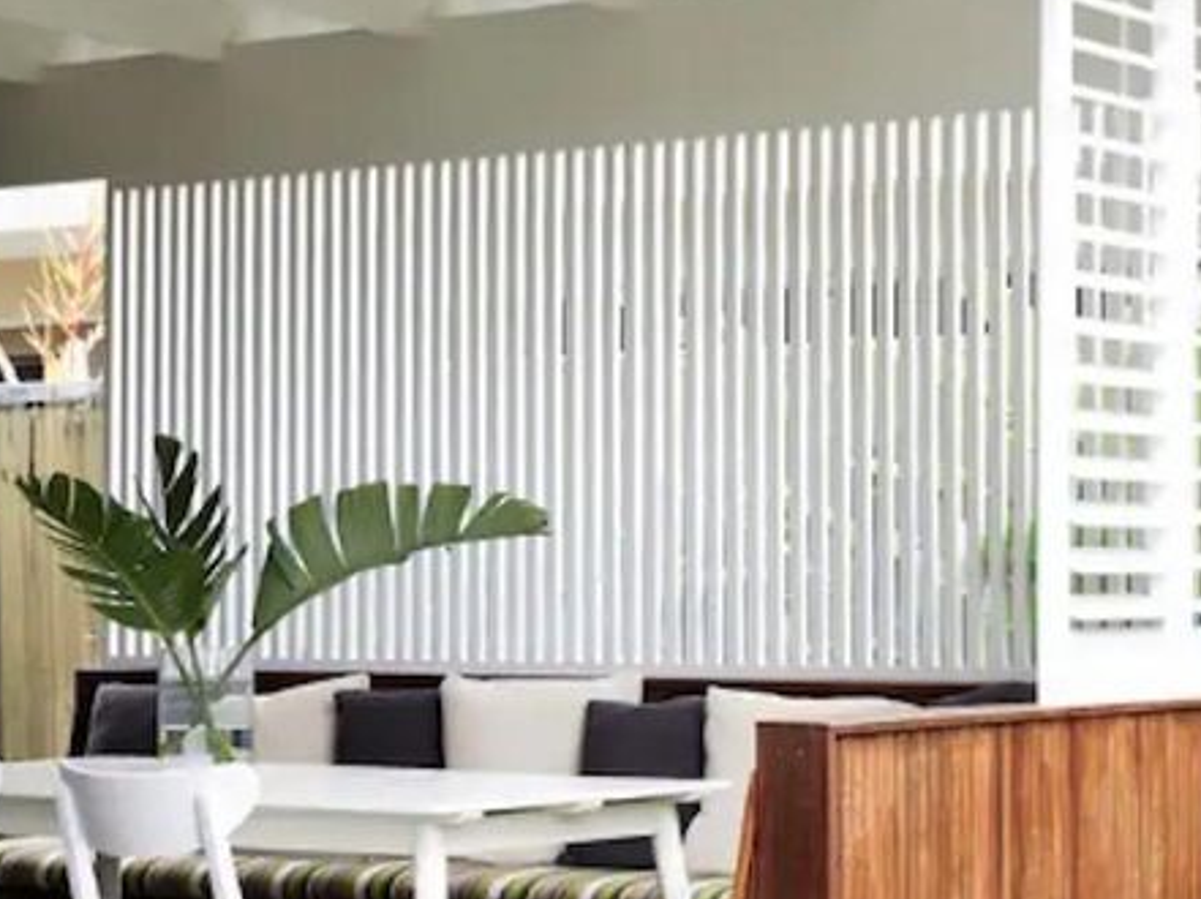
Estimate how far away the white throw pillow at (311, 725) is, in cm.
921.1
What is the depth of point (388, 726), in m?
9.016
